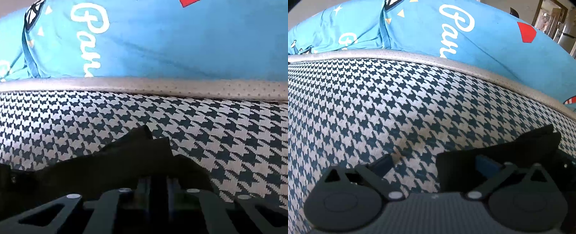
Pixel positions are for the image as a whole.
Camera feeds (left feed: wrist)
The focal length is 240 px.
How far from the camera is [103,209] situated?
7.7cm

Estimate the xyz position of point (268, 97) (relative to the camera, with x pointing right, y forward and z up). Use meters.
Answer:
(0.154, 0.267, 0.026)

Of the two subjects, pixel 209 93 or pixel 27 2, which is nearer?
pixel 209 93

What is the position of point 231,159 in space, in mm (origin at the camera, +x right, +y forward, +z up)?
(79, 202, -38)

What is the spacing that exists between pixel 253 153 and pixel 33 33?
0.457 meters

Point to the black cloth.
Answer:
(133, 154)

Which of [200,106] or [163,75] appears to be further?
[163,75]

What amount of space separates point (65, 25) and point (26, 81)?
15.5 cm

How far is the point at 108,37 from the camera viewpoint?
370mm

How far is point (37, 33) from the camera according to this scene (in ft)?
1.419

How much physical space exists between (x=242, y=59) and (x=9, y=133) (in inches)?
14.14

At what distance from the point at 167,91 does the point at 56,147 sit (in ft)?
0.534

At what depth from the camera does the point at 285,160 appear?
0.184 meters

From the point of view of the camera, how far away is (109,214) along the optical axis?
0.245ft

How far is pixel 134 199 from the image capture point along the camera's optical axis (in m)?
0.094

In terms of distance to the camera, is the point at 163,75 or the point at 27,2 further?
the point at 27,2

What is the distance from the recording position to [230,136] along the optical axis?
227 millimetres

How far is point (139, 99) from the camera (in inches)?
12.82
